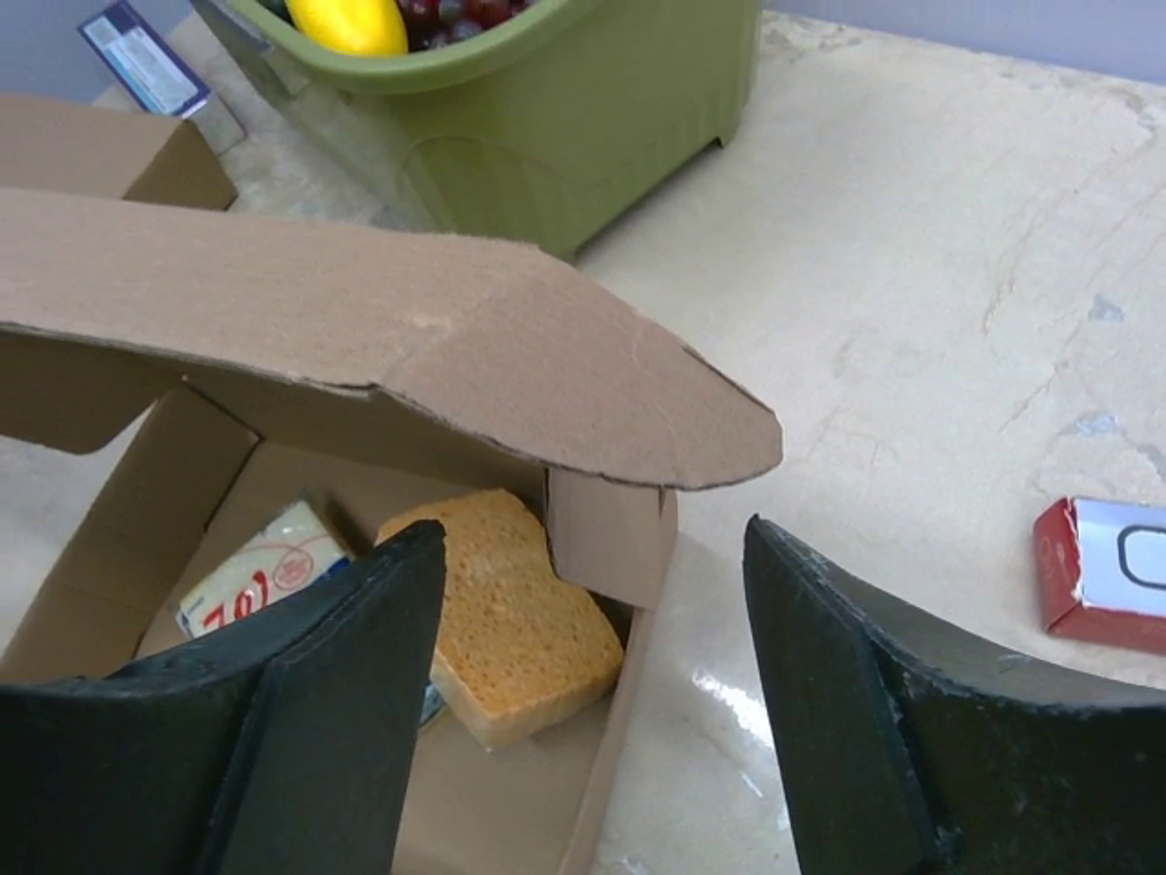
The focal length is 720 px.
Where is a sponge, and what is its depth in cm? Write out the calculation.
Location: (529, 648)
Opposite edges: (446, 502), (556, 722)
Size in pixels = √((556 - 446)² + (722 - 502)²) = 246 px
Physical size ≈ 10.7 cm
Depth = focal length · physical size / size in pixels = 720 · 10.7 / 246 = 31.3 cm
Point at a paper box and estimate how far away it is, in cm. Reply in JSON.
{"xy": [62, 146], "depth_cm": 47.2}
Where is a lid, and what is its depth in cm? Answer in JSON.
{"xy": [128, 299], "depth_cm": 11.6}
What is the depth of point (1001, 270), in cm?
39.0
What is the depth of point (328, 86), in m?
0.303
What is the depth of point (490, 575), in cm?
30.9
